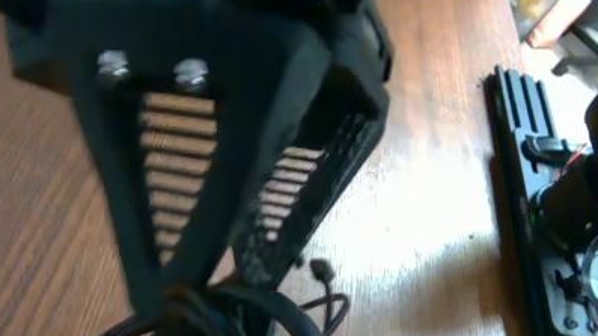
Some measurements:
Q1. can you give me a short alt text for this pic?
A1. a blurry close-up of black slotted gripper parts above a shiny brown surface, with a dark grooved piece off to the right.

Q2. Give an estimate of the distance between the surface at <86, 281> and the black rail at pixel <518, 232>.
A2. 32.4 centimetres

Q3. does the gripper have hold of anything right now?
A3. i can't see it clearly holding anything, though there are dark cables right around the fingertips.

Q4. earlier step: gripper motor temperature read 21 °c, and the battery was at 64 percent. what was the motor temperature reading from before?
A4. the gripper motor read 21 °c.

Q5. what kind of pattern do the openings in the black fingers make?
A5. a ladder-like row of slots

